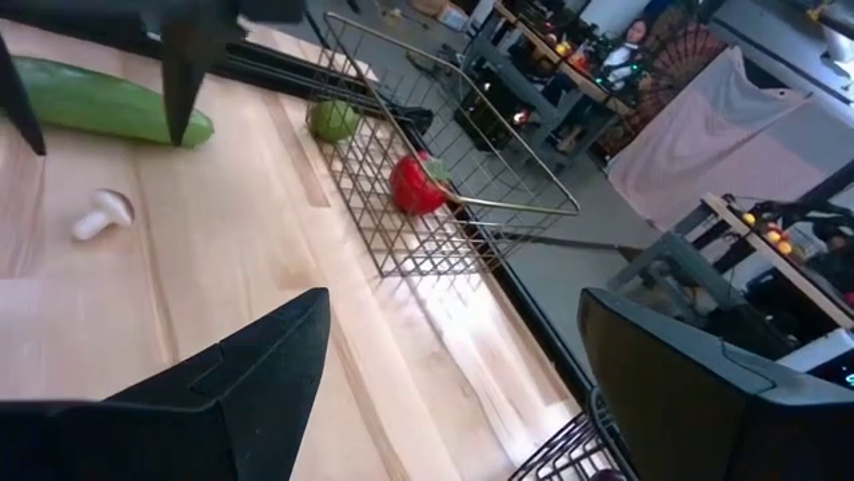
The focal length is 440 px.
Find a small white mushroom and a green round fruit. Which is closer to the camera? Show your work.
Small white mushroom: at (114, 209), depth ≈ 28.6 cm
Green round fruit: at (334, 122), depth ≈ 50.0 cm
Depths: 28.6 < 50.0
Closer to the camera: small white mushroom
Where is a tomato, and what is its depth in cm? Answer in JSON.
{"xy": [416, 194], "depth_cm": 47.6}
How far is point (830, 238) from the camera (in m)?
2.278
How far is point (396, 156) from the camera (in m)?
0.596
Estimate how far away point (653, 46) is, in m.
4.062
